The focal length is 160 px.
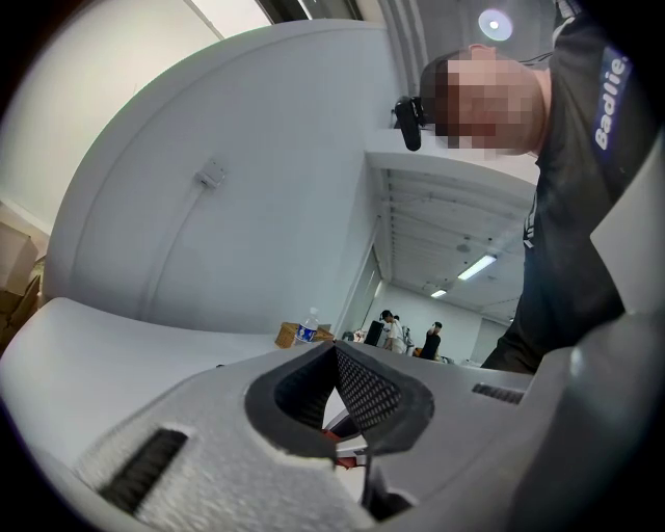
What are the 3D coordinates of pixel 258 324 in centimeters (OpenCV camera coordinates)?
(-42.0, 33.5, 79.3)

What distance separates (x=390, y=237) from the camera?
2.94 metres

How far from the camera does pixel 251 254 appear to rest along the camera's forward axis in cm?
65.9

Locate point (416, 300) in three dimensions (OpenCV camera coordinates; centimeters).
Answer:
(235.1, 103.2, 411.6)

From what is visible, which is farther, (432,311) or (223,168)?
(432,311)

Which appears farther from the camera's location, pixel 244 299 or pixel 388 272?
pixel 388 272

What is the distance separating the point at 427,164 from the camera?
1161 millimetres

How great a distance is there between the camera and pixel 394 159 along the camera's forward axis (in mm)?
1278

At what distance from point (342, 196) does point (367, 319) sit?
3.84m

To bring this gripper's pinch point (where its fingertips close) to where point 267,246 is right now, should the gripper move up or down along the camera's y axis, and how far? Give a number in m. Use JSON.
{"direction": "up", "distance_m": 0.141}

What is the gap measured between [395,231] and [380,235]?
283mm

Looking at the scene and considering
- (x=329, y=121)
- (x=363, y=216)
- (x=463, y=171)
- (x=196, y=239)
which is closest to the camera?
(x=196, y=239)

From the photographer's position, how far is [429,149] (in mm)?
1093

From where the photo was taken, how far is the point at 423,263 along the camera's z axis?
327.4 cm

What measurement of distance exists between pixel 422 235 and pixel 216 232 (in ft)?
9.29

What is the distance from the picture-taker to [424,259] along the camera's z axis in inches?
123.02

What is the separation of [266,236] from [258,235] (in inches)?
1.87

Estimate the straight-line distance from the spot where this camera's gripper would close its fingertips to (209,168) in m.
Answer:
0.62

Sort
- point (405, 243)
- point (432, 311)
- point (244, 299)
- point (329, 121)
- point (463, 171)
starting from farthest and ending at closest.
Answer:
point (432, 311) > point (405, 243) > point (463, 171) > point (329, 121) > point (244, 299)

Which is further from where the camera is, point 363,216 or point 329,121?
point 363,216

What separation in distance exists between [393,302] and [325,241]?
3762mm

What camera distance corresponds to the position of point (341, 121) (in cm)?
90.1

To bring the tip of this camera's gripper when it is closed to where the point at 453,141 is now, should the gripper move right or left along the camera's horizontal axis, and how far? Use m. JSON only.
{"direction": "right", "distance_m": 1.118}

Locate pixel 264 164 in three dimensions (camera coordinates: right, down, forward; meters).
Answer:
(-0.296, -0.429, 0.573)

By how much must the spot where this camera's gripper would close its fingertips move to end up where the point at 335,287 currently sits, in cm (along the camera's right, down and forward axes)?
(0.7, 18.2, 150.6)

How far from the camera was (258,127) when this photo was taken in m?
0.48

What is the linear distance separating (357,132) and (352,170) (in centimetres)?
36.7
